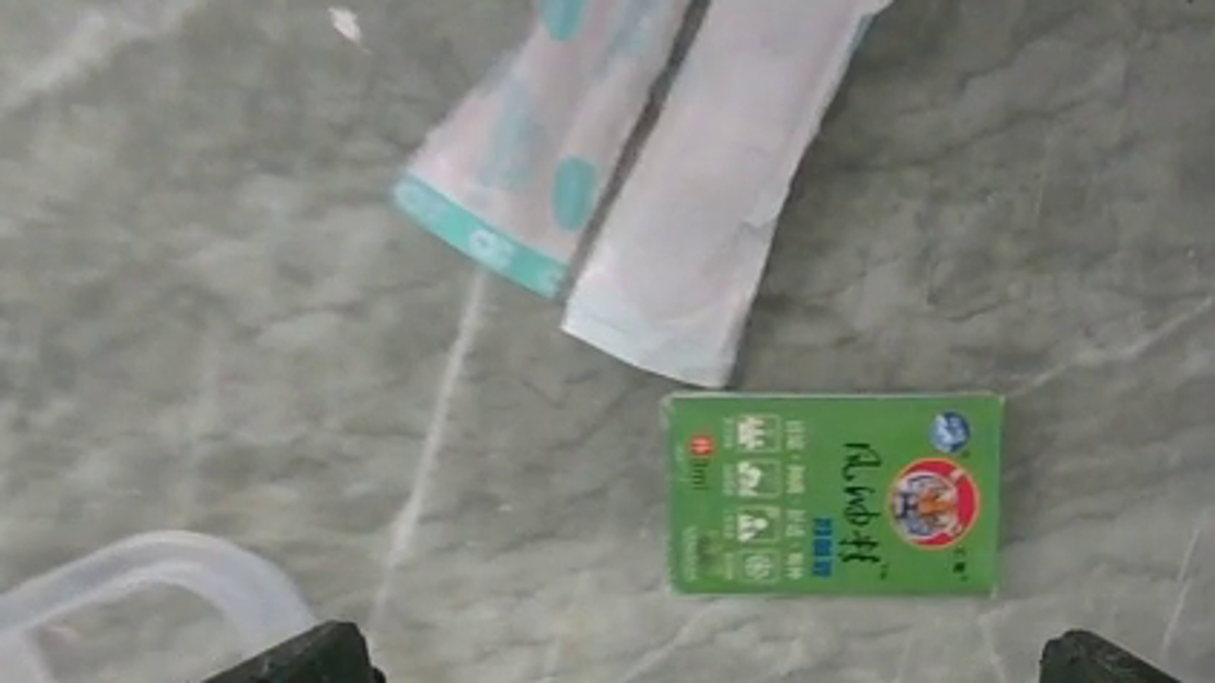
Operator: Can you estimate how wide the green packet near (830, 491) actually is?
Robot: Around 35 millimeters.
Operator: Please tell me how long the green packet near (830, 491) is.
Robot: Around 59 millimeters.
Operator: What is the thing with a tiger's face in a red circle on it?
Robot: It is a small green box with Chinese writing on it.
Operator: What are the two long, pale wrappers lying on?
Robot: They are lying on a grey, marble-patterned surface.
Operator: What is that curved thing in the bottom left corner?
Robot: A translucent white plastic handle or loop
